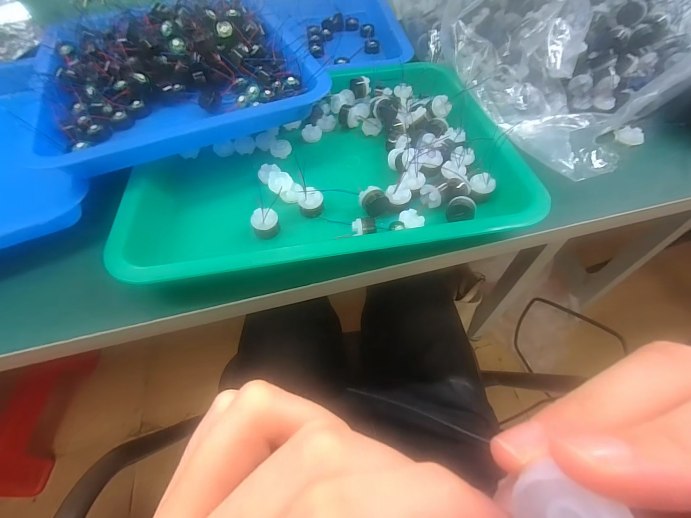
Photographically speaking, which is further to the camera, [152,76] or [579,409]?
[152,76]

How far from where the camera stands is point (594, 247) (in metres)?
0.819

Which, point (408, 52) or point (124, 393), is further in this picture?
point (124, 393)

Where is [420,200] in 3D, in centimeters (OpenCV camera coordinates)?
(6.5, -5.0, 27.8)

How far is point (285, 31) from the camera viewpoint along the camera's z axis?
0.357m

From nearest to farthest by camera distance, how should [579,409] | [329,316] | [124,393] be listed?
[579,409] → [329,316] → [124,393]

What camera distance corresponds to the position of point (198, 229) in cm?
27.0

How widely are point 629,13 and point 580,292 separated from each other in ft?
2.462

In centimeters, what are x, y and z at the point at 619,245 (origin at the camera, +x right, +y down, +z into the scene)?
(65.1, -3.2, 76.5)

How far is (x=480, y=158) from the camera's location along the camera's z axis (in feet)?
0.990

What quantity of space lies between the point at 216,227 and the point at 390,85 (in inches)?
10.14

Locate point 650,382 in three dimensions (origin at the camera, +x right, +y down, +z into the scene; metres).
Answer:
(0.071, 0.029, 0.074)

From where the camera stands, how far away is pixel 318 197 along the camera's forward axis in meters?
0.273

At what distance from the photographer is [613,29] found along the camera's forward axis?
35.5cm

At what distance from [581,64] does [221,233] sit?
1.354ft

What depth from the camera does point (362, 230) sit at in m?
0.247

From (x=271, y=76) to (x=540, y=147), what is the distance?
10.69 inches

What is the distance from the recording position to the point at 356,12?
1.619 feet

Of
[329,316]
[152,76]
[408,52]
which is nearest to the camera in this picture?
[152,76]

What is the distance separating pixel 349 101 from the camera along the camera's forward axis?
0.364 metres

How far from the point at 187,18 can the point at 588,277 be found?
103.1 cm

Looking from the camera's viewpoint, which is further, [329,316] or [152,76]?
[329,316]

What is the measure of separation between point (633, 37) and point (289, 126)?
386mm
